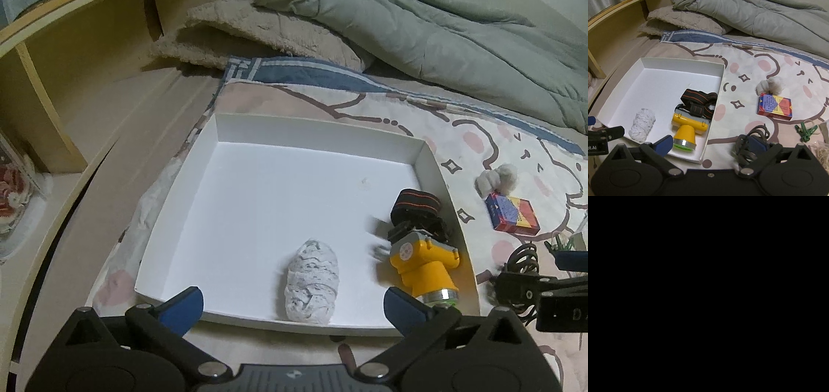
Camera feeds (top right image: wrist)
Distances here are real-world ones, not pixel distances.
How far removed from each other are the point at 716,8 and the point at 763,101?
492 mm

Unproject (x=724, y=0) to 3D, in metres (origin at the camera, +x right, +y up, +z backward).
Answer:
(0.073, 0.500, -0.480)

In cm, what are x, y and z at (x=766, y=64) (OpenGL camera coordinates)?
(19.5, 11.4, -37.6)

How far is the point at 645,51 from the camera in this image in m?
0.561

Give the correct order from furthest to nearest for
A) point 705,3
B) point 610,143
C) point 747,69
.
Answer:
point 705,3 > point 747,69 > point 610,143

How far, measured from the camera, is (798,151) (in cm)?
6.4

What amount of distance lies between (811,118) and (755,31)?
48.1 cm

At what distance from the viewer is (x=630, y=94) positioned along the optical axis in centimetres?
35.9

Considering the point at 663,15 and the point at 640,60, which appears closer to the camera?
the point at 640,60

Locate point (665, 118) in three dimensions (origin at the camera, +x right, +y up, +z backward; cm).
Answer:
(-11.2, -5.1, -30.1)

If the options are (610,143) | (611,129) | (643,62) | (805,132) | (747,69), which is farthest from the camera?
(643,62)

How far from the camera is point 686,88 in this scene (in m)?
0.365

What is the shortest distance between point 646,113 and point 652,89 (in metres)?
0.122

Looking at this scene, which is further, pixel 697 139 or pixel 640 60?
pixel 640 60

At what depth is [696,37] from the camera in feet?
1.690

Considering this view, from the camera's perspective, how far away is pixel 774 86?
29.2 centimetres

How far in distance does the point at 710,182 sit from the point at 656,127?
274 mm

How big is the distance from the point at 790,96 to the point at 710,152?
272 millimetres

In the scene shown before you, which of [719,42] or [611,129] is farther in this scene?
[719,42]

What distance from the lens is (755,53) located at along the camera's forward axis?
41.0cm

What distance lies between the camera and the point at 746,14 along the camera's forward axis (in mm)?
488

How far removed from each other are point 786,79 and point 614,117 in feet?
1.847

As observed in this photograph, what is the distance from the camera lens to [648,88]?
37.3cm
